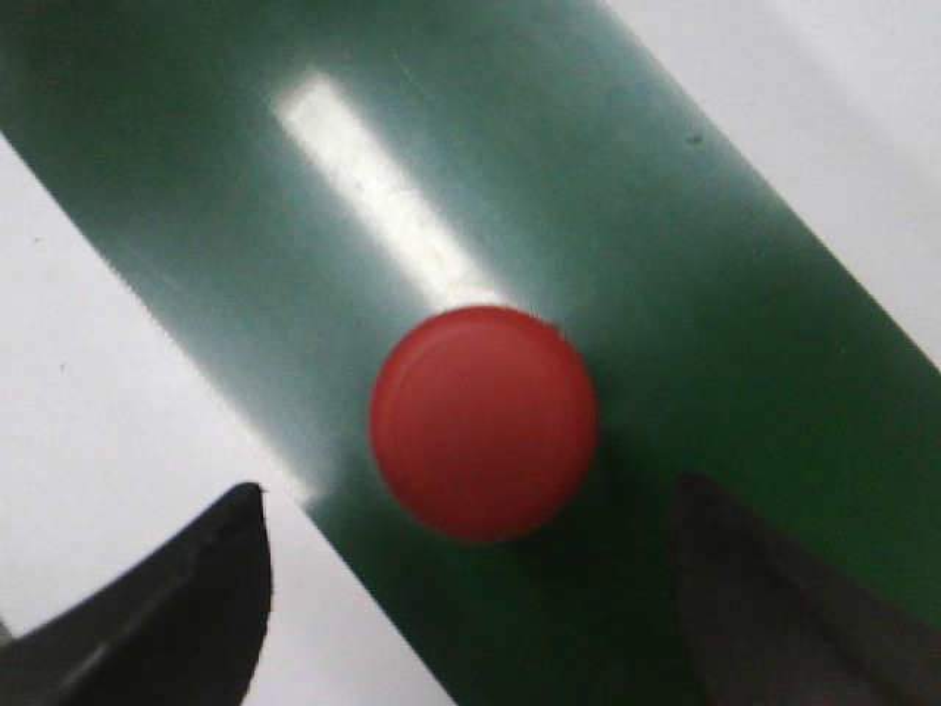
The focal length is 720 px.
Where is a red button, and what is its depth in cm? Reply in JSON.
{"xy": [485, 411], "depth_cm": 12.1}
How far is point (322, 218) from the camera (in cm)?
20.0
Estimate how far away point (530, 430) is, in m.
0.120
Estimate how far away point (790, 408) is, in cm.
18.7
